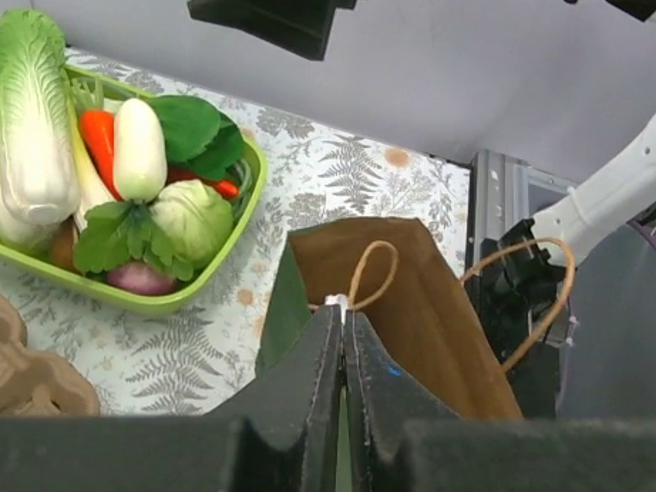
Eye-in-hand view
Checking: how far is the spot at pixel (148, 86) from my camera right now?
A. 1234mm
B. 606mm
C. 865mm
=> C.
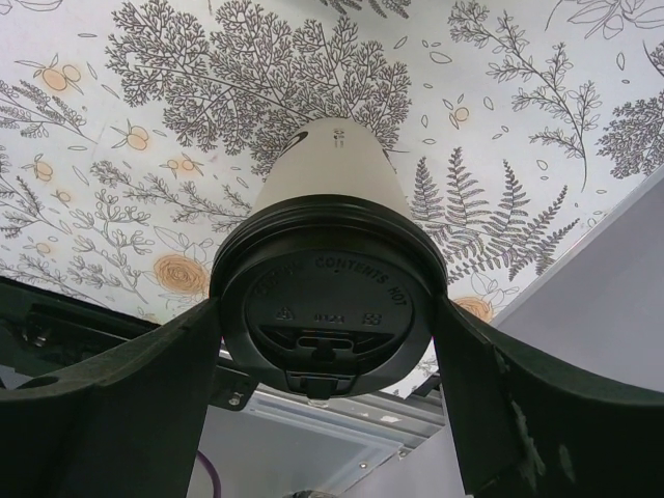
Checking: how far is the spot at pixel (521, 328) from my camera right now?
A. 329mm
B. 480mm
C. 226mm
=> A.
